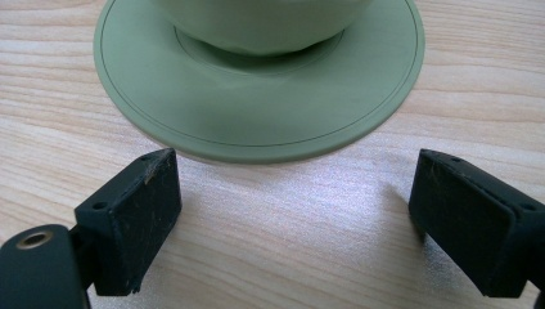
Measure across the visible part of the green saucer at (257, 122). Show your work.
Real size ~ 13.7 cm
Edges: (102, 81), (414, 81)
Size in pixels = 414 - 102 = 312 px
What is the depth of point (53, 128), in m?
0.12
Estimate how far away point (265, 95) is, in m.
0.12
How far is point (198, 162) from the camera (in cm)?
10.8
